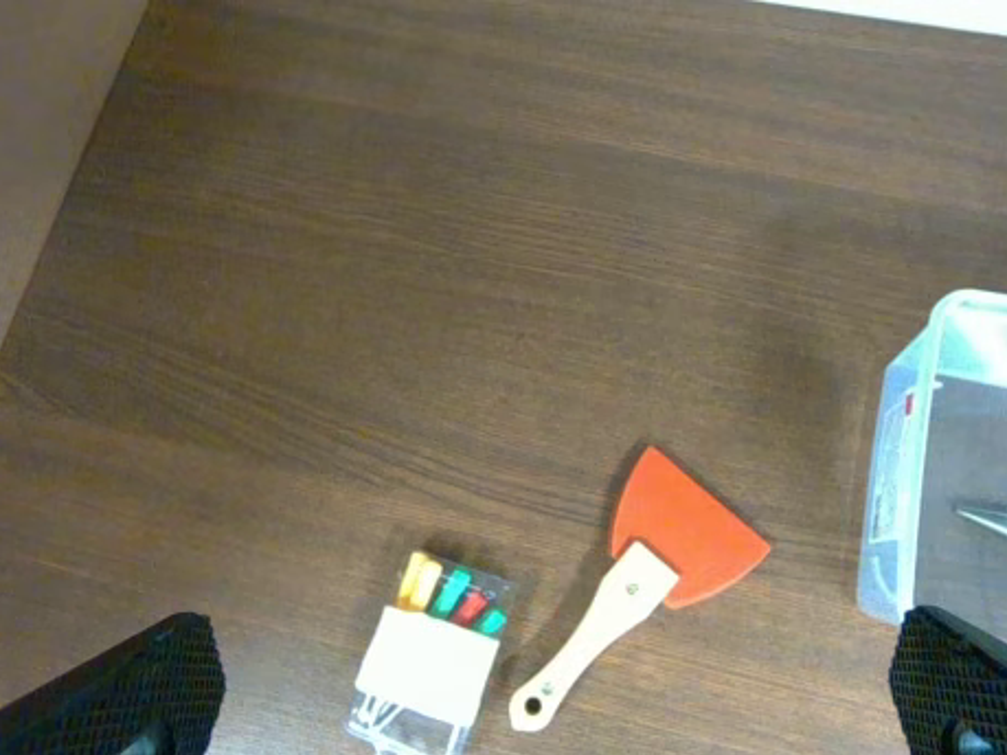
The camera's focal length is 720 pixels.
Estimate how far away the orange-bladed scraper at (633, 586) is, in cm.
42.5
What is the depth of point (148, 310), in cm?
50.9
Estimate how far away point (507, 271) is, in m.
0.501
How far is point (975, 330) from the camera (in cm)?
39.4
